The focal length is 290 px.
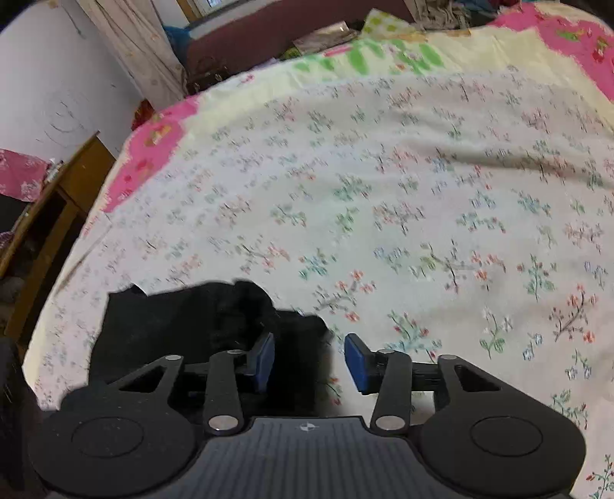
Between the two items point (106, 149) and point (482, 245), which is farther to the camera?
point (106, 149)

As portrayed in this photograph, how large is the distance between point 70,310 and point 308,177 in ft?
1.758

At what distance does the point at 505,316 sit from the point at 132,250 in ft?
1.733

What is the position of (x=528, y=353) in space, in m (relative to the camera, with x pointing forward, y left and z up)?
(0.169, -0.171, -0.068)

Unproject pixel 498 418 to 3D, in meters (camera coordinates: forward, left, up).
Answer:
(0.050, -0.044, -0.036)

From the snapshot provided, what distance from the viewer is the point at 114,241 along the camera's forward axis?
475mm

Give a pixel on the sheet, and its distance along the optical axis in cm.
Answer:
(383, 191), 31.5 cm

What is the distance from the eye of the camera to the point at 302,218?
0.330 metres

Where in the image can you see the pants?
[184, 318]

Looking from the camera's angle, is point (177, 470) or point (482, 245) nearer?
point (177, 470)

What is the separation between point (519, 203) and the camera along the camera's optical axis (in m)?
0.248

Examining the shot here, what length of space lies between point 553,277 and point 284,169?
35.7cm

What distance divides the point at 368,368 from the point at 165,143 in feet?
2.619

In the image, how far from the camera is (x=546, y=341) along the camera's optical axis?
169 mm

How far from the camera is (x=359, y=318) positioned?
23.5cm

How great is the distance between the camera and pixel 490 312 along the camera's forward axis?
0.196 metres

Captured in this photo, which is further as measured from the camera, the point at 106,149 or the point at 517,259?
the point at 106,149

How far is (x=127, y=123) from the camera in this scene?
1629mm

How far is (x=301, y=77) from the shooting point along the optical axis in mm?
526
